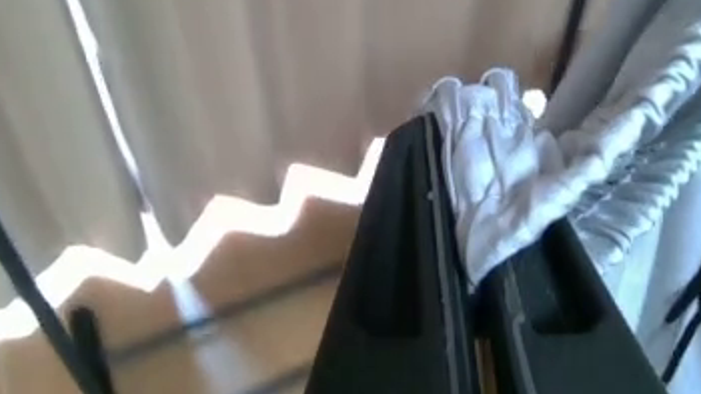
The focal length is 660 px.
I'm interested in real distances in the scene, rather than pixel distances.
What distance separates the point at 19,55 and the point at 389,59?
56.2 centimetres

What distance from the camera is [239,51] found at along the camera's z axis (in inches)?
38.77

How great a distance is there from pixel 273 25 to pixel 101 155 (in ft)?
1.06

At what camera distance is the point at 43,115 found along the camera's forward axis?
92.8cm

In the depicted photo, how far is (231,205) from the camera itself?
3.922ft

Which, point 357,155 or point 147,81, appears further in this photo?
point 357,155

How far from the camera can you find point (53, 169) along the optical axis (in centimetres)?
100.1

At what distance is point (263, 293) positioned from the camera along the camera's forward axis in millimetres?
1187

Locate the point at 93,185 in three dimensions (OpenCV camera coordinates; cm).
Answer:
(-39.8, -2.1, 104.6)

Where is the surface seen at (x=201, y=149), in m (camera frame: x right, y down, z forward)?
(-0.242, -0.081, 1.082)

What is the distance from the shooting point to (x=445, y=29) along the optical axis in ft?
3.73

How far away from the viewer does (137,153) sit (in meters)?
1.03

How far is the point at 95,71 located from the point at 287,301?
0.50m

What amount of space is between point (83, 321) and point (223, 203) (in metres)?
0.30

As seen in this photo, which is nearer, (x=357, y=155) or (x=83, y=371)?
(x=83, y=371)

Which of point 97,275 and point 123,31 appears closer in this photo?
point 123,31

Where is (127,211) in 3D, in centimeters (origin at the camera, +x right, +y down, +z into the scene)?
(-36.6, 2.0, 110.9)

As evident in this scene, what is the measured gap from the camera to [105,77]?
92.0cm

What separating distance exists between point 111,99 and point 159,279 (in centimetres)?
38.0

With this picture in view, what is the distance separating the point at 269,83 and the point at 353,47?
0.15m

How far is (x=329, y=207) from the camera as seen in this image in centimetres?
130.6
